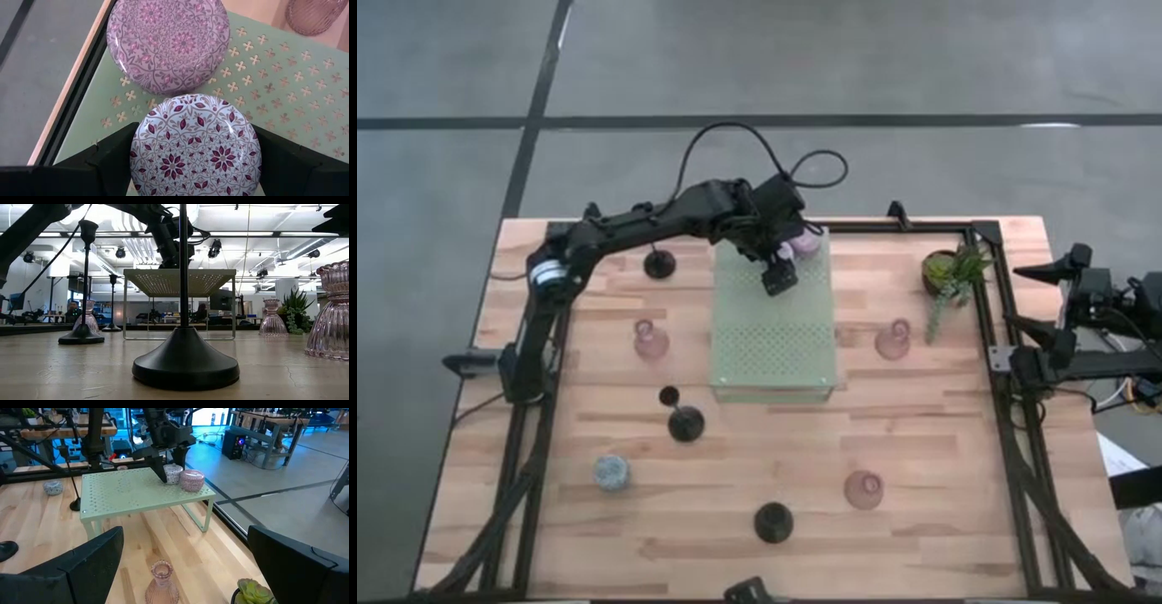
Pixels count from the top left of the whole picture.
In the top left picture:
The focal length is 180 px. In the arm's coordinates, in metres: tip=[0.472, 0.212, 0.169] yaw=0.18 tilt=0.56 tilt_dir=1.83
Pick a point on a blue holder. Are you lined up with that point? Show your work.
Blue holder: pixel (195, 144)
Where the gripper would land: (192, 131)
Offset right in the image: about 0.001 m
Offset up in the image: about -0.007 m
Image right, in the arm's axes = (cos(yaw), sin(yaw)) = (cos(0.18), sin(0.18)) = (0.984, 0.179)
Image up, in the arm's axes = (-sin(yaw), cos(yaw)) = (-0.179, 0.984)
Move = offset right * image right + offset up * image up = 0.001 * (0.984, 0.179) + (-0.007) * (-0.179, 0.984) = (0.002, -0.007) m
New position = tip + move = (0.472, 0.212) + (0.002, -0.007) = (0.474, 0.205) m
Distance to move = sqrt(0.002^2 + (-0.007)^2) = 0.007 m
Lined up (within 0.02 m)? 0.007 < 0.02, so yes
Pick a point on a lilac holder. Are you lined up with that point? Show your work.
Lilac holder: pixel (168, 43)
Where the gripper would land: (192, 131)
Offset right in the image: about -0.011 m
Offset up in the image: about 0.038 m
Image right, in the arm's axes = (cos(yaw), sin(yaw)) = (cos(0.18), sin(0.18)) = (0.984, 0.179)
Image up, in the arm's axes = (-sin(yaw), cos(yaw)) = (-0.179, 0.984)
Move = offset right * image right + offset up * image up = -0.011 * (0.984, 0.179) + 0.038 * (-0.179, 0.984) = (-0.018, 0.035) m
New position = tip + move = (0.472, 0.212) + (-0.018, 0.035) = (0.454, 0.247) m
Distance to move = sqrt((-0.018)^2 + 0.035^2) = 0.039 m
Lined up (within 0.02 m)? 0.039 >= 0.02, so no
